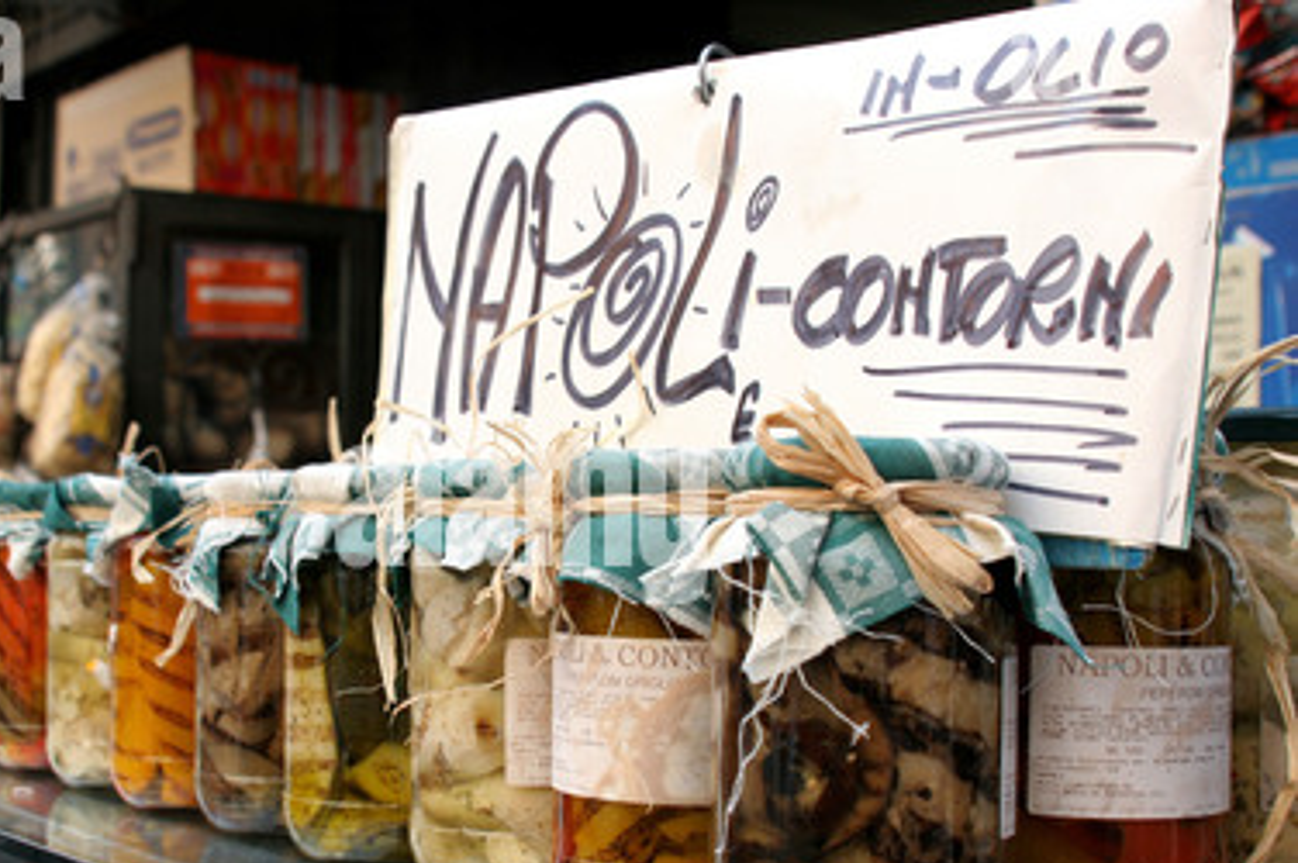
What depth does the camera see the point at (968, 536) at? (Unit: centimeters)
73.8
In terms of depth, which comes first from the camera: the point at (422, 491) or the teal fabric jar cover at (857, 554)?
teal fabric jar cover at (857, 554)
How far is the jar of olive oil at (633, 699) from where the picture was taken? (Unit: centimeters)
79.5
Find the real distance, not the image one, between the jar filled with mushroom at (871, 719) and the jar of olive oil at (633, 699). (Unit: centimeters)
9.1
